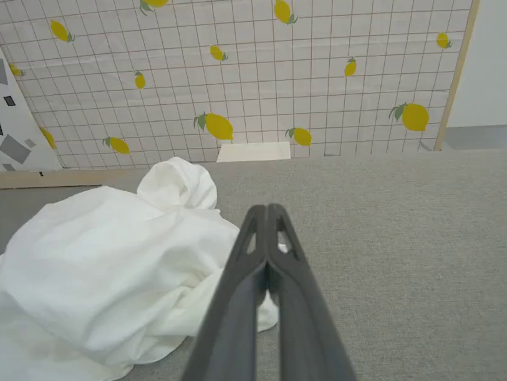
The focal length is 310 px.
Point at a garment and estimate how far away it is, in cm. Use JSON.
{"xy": [106, 278], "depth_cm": 18.0}
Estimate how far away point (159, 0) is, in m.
0.761
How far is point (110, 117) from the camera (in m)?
0.956
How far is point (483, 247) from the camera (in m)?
0.279
